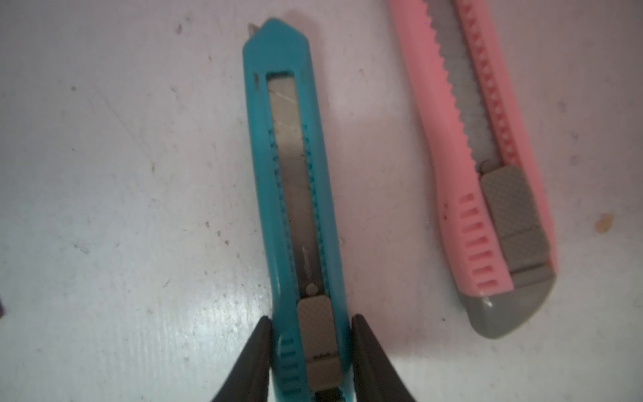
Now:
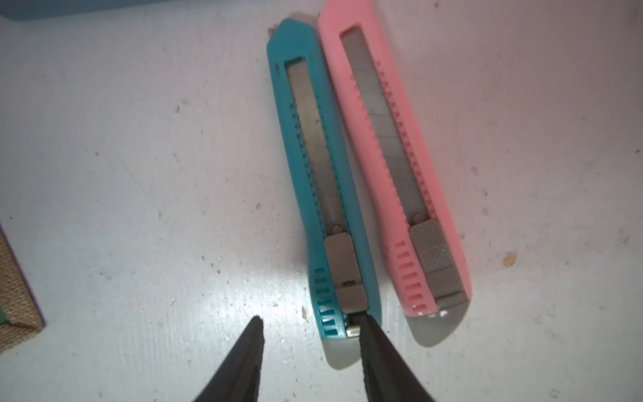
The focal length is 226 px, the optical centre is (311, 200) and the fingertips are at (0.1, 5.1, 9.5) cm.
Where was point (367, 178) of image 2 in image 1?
[423, 113]
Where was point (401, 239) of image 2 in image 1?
[468, 191]
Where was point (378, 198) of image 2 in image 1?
[436, 139]
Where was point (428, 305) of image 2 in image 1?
[500, 281]
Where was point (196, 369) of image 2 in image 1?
[195, 369]
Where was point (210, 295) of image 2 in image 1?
[215, 273]
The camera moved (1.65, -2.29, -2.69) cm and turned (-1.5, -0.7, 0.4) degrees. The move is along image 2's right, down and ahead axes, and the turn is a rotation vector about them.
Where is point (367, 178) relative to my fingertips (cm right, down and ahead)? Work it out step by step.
Match in image 1: (423, 113)
Lens distortion: small
Without the rotation = (423, 113) rotated by (1.5, 0.7, -0.4) degrees = (427, 105)
Disparity in y = 105 - 178 = -73 px
Pixels from centre = 105 - 200 = -95 px
Depth = (focal length * move down - pixels from centre * move ahead) / disparity = (226 * (-2.29) - (-95) * (-2.69)) / (-73) = (-517.54 - 255.55) / (-73) = -773.09 / (-73) = 10.6 cm
Right of the camera = (x - centre x) * depth / focal length = (367 - 311) * 10.6 / 226 = 2.6 cm
Down from the camera = (y - centre y) * depth / focal length = (178 - 200) * 10.6 / 226 = -1.0 cm
Offset = (right, down, depth) - fingertips = (2.6, -1.0, 10.6) - (0.1, 5.1, 9.5) = (2.5, -6.1, 1.1) cm
Is that point where the fingertips would close? no
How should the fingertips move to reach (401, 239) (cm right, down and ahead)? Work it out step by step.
Match in image 1: (468, 191)
Lens distortion: small
Without the rotation = (468, 191) rotated by (1.5, 0.7, -0.4) degrees = (472, 184)
Disparity in x = 472 - 401 = 71 px
Pixels from centre = 472 - 311 = 161 px
Depth = (focal length * move right - pixels from centre * move ahead) / disparity = (226 * 1.65 - 161 * (-2.69)) / 71 = (372.9 - (-433.09)) / 71 = 805.99 / 71 = 11.4 cm
Right of the camera ≈ 4.6 cm
Down from the camera ≈ 1.8 cm
Offset = (right, down, depth) - fingertips = (4.6, 1.8, 11.4) - (0.1, 5.1, 9.5) = (4.5, -3.3, 1.9) cm
Is that point where the fingertips would close? no
